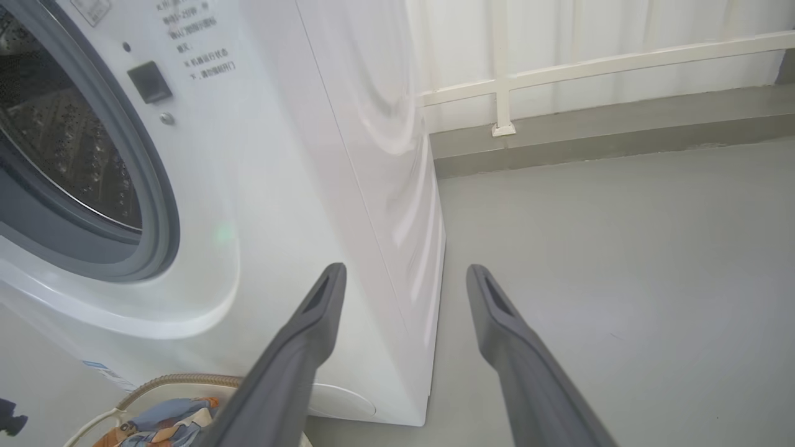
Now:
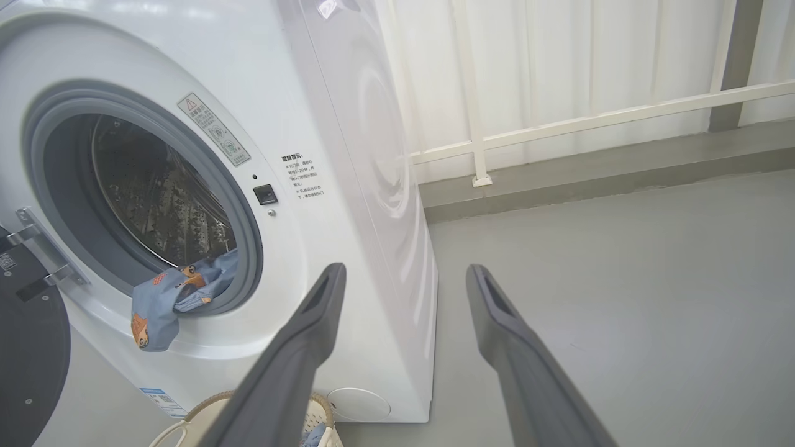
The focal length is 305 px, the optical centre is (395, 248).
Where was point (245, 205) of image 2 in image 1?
[127, 107]
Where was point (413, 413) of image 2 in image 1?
[404, 415]
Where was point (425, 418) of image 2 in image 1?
[419, 421]
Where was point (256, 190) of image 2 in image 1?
[133, 74]
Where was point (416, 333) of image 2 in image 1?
[413, 314]
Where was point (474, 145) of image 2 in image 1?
[497, 83]
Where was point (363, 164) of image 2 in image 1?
[329, 39]
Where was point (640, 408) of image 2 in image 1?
[704, 426]
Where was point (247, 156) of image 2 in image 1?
[106, 4]
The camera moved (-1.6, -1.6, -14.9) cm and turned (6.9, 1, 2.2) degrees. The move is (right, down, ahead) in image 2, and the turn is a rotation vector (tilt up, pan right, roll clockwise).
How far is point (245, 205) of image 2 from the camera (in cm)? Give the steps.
Same point in image 1: (127, 107)
Lens distortion: too large to triangulate
Depth ~ 36.3 cm
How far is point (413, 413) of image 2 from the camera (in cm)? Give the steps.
Same point in image 1: (404, 415)
Lens distortion: small
With the camera's turn undone = (404, 415) rotated by (-6.9, -1, -2.2) degrees = (407, 466)
Shift in y = 466 - 413 = 53 px
Pixels from centre = 466 - 248 = 218 px
Depth = (focal length * move down - pixels from centre * move ahead) / shift = (305 * (-1.6) - 218 * (-14.9)) / 53 = (-488 - (-3248.2)) / 53 = 2760.2 / 53 = 52.1 cm
